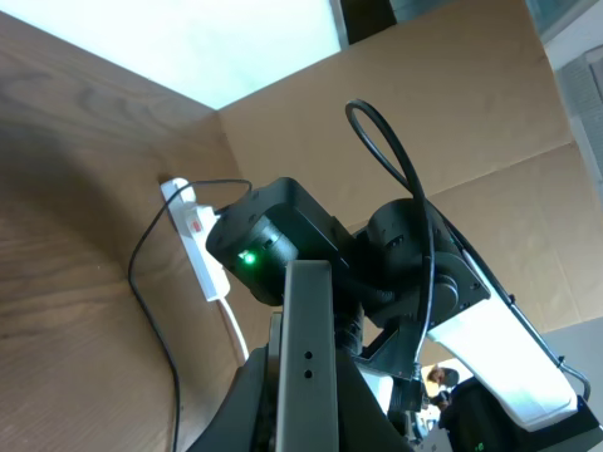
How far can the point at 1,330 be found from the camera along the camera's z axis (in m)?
0.333

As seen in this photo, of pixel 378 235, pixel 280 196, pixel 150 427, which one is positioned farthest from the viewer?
pixel 150 427

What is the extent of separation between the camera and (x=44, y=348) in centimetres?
36.3

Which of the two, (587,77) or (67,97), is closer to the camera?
(67,97)

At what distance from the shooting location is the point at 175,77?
0.814 m

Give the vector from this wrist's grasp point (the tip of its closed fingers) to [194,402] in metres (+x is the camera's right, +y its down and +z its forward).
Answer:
(-0.142, 0.198, 0.442)

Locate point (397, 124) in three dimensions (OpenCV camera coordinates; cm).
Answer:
(23.2, -24.3, 97.7)

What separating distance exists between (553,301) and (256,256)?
946 mm

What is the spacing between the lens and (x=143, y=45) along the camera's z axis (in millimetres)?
661

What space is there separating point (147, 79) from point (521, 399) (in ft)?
2.512

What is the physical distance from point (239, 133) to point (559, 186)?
783 millimetres

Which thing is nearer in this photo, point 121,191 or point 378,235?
point 378,235

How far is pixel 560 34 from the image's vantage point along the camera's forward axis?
215.3cm

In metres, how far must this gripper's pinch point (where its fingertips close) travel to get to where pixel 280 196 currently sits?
0.164

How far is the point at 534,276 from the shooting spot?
0.948 m

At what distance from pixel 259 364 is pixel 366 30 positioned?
40.78 inches

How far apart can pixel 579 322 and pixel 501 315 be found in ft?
2.731

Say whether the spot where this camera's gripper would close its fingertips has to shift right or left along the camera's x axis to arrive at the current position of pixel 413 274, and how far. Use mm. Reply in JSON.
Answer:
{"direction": "right", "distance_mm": 66}

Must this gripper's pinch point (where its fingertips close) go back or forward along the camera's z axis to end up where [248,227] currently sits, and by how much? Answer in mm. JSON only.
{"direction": "forward", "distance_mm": 151}

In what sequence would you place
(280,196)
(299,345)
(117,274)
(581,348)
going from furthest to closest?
(581,348), (117,274), (280,196), (299,345)

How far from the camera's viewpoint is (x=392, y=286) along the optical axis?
0.824 feet

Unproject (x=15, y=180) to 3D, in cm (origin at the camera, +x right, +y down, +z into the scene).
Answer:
(-27.8, -4.5, 40.1)

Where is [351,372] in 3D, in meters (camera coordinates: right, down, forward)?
(0.010, 0.029, 0.079)

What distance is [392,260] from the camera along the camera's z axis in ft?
0.829

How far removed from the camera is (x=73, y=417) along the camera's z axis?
0.365 metres

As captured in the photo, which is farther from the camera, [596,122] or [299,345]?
[596,122]

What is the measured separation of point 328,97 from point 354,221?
0.314 meters
